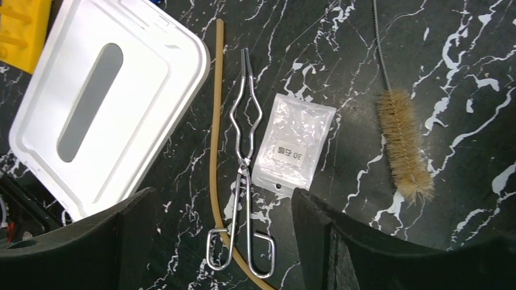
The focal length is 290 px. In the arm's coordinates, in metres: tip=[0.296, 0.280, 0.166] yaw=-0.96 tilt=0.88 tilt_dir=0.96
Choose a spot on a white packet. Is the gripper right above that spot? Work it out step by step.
White packet: pixel (300, 119)
Going straight down, the gripper lands at: (283, 169)
Error right in the image ≈ 0.016 m
Error up in the image ≈ 0.049 m
Image right, in the arm's axes = (cos(yaw), sin(yaw)) = (cos(-0.96), sin(-0.96)) = (0.574, -0.819)
Image up, in the arm's axes = (-sin(yaw), cos(yaw)) = (0.819, 0.574)
Move = error right × image right + error up × image up = 0.016 × (0.574, -0.819) + 0.049 × (0.819, 0.574) = (0.049, 0.015) m
New position = tip + move = (0.296, 0.280) + (0.049, 0.015) = (0.345, 0.295) m
Distance to move = √(0.049² + 0.015²) = 0.051 m
Lined up (within 0.02 m)? 0.051 ≥ 0.02, so no
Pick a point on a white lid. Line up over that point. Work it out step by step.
White lid: pixel (122, 70)
Going straight down, the gripper lands at: (283, 169)
Error right in the image ≈ -0.188 m
Error up in the image ≈ 0.111 m
Image right, in the arm's axes = (cos(yaw), sin(yaw)) = (cos(-0.96), sin(-0.96)) = (0.574, -0.819)
Image up, in the arm's axes = (-sin(yaw), cos(yaw)) = (0.819, 0.574)
Move = error right × image right + error up × image up = -0.188 × (0.574, -0.819) + 0.111 × (0.819, 0.574) = (-0.017, 0.218) m
New position = tip + move = (0.296, 0.280) + (-0.017, 0.218) = (0.279, 0.498) m
Distance to move = √((-0.017)² + 0.218²) = 0.219 m
Lined up before the move (within 0.02 m)? 0.219 ≥ 0.02, so no
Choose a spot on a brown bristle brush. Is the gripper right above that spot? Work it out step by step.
Brown bristle brush: pixel (412, 178)
Going straight down, the gripper lands at: (283, 169)
Error right in the image ≈ 0.110 m
Error up in the image ≈ -0.004 m
Image right, in the arm's axes = (cos(yaw), sin(yaw)) = (cos(-0.96), sin(-0.96)) = (0.574, -0.819)
Image up, in the arm's axes = (-sin(yaw), cos(yaw)) = (0.819, 0.574)
Move = error right × image right + error up × image up = 0.110 × (0.574, -0.819) + (-0.004) × (0.819, 0.574) = (0.060, -0.092) m
New position = tip + move = (0.296, 0.280) + (0.060, -0.092) = (0.356, 0.188) m
Distance to move = √(0.060² + (-0.092)²) = 0.110 m
Lined up (within 0.02 m)? 0.110 ≥ 0.02, so no
